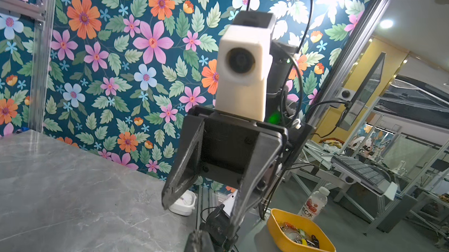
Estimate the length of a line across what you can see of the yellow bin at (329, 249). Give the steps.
Real size ~ 26.0 cm
Edges: (267, 226), (334, 247)
Size in pixels = sqrt((334 - 267)**2 + (247 - 226)**2) = 70 px
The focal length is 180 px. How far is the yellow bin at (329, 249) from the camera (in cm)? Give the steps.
Depth = focal length * real size / size in pixels = 180 * 26.0 / 70 = 66.9 cm
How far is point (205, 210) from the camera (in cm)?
69.5
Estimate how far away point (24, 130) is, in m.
0.719
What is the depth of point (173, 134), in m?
0.767
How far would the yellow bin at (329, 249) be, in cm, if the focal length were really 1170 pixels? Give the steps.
Depth = focal length * real size / size in pixels = 1170 * 26.0 / 70 = 434.6 cm
